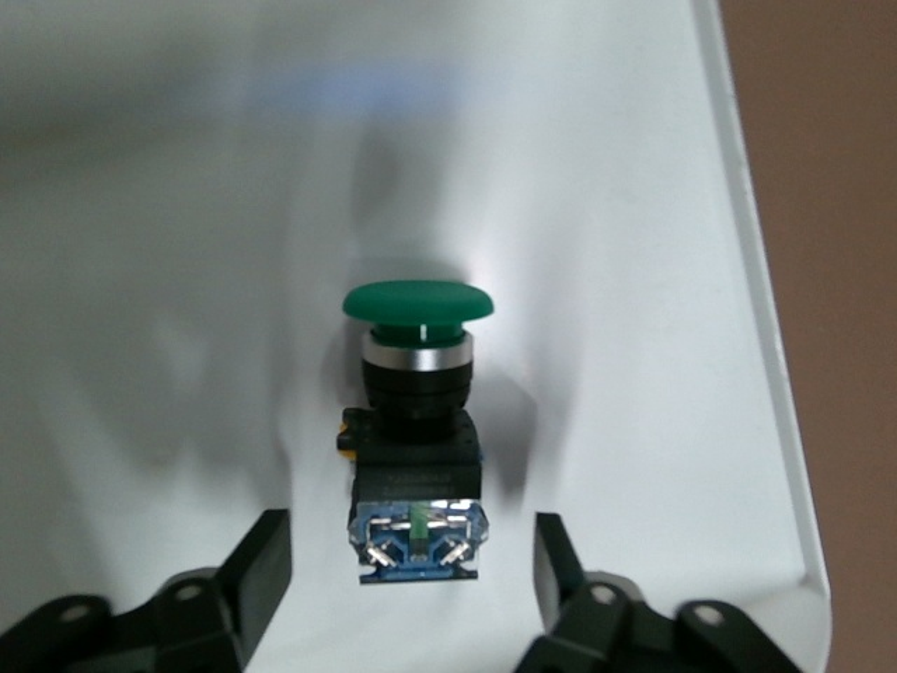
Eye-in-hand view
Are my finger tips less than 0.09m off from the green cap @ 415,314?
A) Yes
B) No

A

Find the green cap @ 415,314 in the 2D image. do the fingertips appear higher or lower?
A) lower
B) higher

A

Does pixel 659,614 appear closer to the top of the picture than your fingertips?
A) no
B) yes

A

